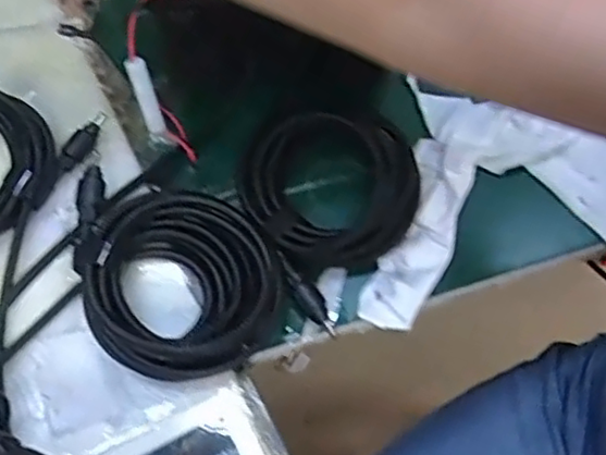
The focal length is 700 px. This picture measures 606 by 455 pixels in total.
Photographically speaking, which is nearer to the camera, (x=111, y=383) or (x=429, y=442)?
(x=111, y=383)

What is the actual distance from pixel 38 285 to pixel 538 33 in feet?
1.08

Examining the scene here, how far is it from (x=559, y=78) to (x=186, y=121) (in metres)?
0.26

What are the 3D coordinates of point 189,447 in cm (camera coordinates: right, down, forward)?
(-6.8, 13.2, 42.3)

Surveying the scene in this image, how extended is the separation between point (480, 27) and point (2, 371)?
0.35 m

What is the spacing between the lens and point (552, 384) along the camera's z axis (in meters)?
0.56

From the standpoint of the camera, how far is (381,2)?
36.9 cm

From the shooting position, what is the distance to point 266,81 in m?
0.48

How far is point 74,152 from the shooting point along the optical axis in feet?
1.61

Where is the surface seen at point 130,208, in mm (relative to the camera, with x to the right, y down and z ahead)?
(-112, -12, 458)

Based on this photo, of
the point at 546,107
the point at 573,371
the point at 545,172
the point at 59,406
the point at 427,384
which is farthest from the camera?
the point at 427,384

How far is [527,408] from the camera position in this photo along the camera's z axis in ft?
1.86

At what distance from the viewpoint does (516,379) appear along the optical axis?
1.991 ft

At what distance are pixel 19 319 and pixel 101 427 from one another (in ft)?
0.28

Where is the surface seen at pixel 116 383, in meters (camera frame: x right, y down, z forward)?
(-0.116, 0.098, 0.441)

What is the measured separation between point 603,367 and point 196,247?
326 mm

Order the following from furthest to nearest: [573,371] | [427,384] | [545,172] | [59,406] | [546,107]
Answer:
[427,384] → [573,371] → [545,172] → [59,406] → [546,107]

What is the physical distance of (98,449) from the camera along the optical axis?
42.2 centimetres

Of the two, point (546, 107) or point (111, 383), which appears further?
point (111, 383)

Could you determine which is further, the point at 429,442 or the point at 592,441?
the point at 429,442

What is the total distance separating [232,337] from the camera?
435 mm

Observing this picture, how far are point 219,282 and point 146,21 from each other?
0.18 meters

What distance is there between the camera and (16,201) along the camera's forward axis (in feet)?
1.50
